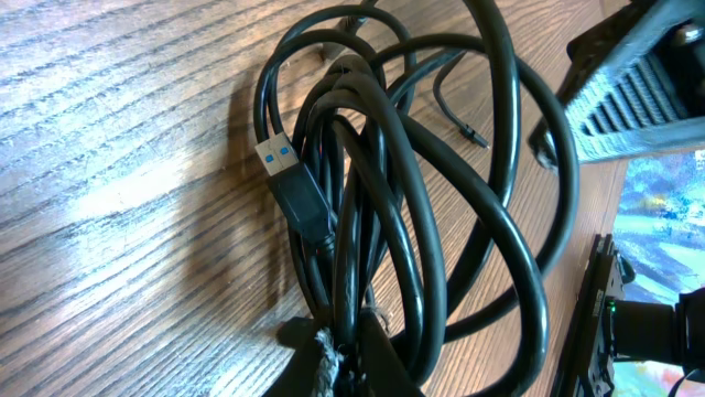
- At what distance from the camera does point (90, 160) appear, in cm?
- 11.5 cm
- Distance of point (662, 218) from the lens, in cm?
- 84.6 cm
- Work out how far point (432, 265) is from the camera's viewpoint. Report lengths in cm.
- 7.6 cm
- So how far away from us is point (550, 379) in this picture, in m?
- 0.363 m
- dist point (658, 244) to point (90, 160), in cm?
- 114.4 cm
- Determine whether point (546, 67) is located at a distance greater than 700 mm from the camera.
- nope
